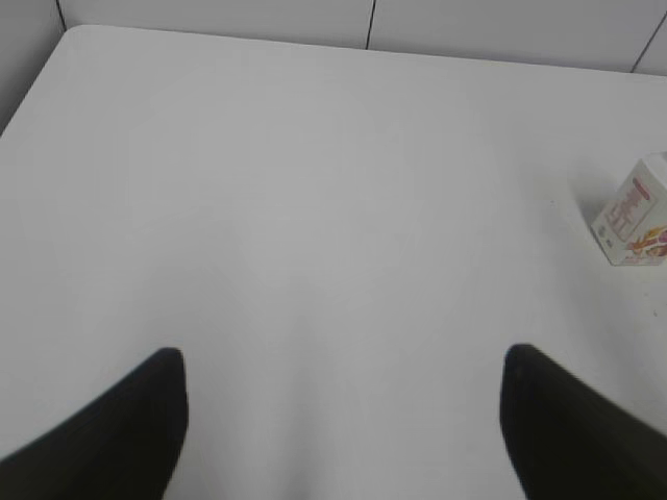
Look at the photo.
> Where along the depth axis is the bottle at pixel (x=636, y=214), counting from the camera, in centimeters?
It's 44.7 centimeters away.
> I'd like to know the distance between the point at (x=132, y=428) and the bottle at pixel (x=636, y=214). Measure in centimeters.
It's about 46.8 centimeters.
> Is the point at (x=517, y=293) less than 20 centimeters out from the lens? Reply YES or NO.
NO
